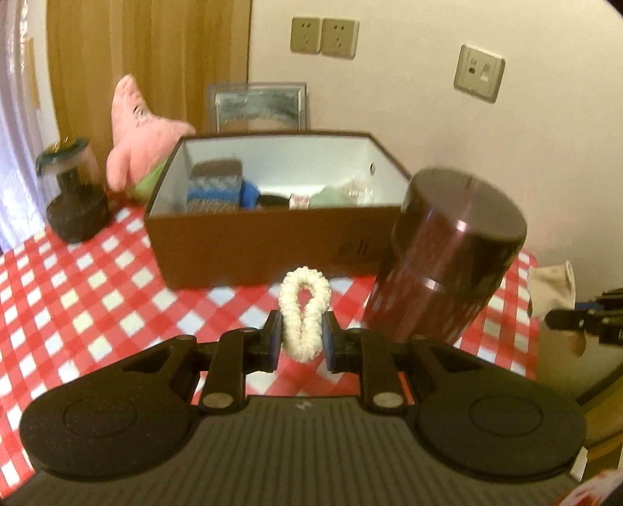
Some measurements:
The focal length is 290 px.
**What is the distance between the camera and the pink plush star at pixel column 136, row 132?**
41.4 centimeters

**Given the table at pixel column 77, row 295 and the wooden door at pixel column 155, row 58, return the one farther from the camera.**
the wooden door

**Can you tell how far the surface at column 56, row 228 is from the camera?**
35.3 centimeters

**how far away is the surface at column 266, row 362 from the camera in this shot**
9.9 centimeters

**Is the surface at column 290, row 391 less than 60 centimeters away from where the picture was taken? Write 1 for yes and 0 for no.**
1

